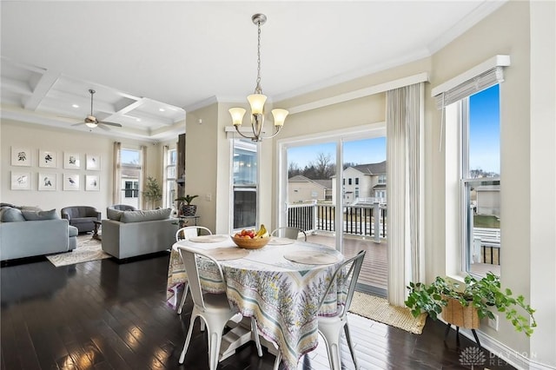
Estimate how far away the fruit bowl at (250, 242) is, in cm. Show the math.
Edges: (231, 239), (269, 239)
Actual size ~ 32.9 cm
Size in the image = 269 - 231 = 38 px
Focal length ~ 260 px
Depth = focal length * actual size / size in the image = 260 * 32.9 / 38 = 225.1 cm
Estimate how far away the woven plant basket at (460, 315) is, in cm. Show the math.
Edges: (442, 309), (479, 318)
Actual size ~ 31.9 cm
Size in the image = sqrt((479 - 442)**2 + (318 - 309)**2) = 38 px
Depth = focal length * actual size / size in the image = 260 * 31.9 / 38 = 218.3 cm
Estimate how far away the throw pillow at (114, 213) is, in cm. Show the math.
Edges: (106, 209), (121, 214)
Actual size ~ 30.3 cm
Size in the image = sqrt((121 - 106)**2 + (214 - 209)**2) = 16 px
Depth = focal length * actual size / size in the image = 260 * 30.3 / 16 = 492.4 cm
